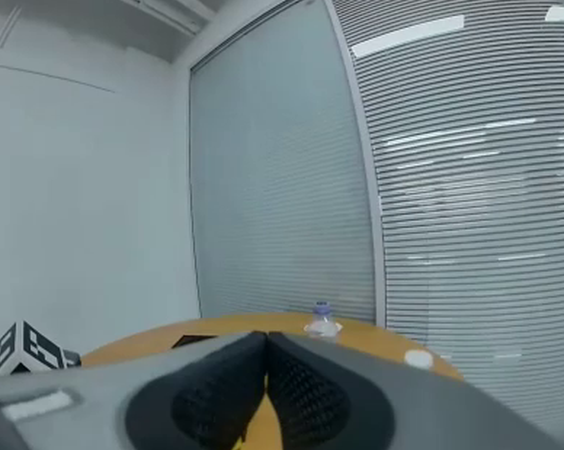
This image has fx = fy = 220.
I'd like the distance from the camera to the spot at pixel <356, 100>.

0.791 meters

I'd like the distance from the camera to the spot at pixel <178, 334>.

0.648 meters

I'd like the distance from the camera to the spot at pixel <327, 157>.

0.880 meters

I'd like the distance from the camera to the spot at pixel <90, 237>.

0.983 meters

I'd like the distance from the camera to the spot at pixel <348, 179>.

0.838 meters

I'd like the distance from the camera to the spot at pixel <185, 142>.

1.382 meters

